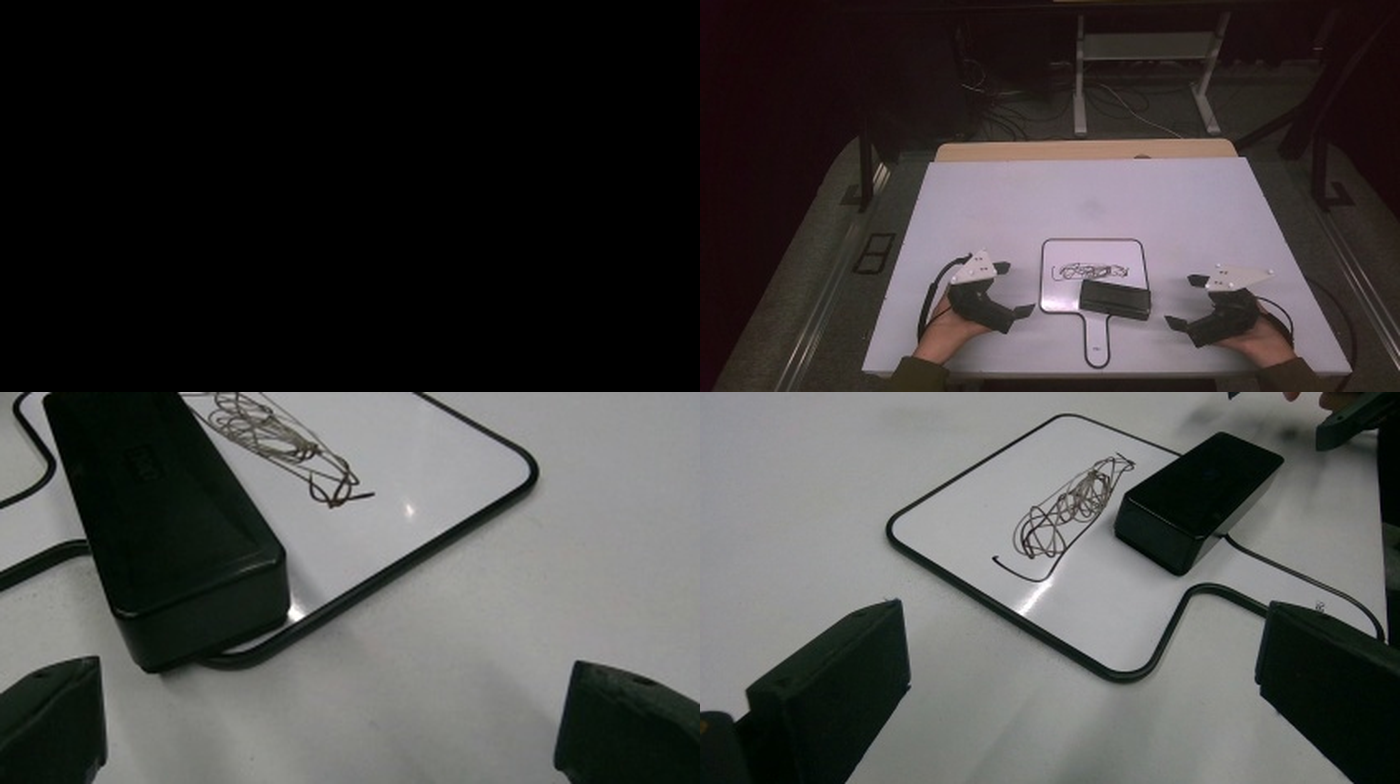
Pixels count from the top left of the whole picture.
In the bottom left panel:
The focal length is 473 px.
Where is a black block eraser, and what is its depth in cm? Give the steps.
Position in the image: (158, 514)
Endpoints: (88, 539), (241, 487)
Size in the image = sqrt((241 - 88)**2 + (539 - 487)**2) = 162 px
Physical size ~ 4.7 cm
Distance from the camera = focal length * physical size / size in the image = 473 * 4.7 / 162 = 13.7 cm
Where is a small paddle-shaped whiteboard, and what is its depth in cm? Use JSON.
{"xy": [462, 453], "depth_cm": 19.5}
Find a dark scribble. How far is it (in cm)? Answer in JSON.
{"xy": [271, 430], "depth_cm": 21.1}
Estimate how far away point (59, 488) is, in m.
0.196
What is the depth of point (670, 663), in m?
0.139
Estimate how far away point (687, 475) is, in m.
0.185
